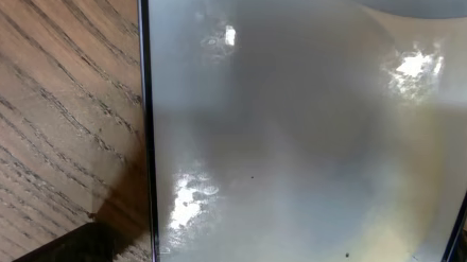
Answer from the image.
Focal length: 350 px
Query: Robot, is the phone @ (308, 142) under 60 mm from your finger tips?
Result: yes
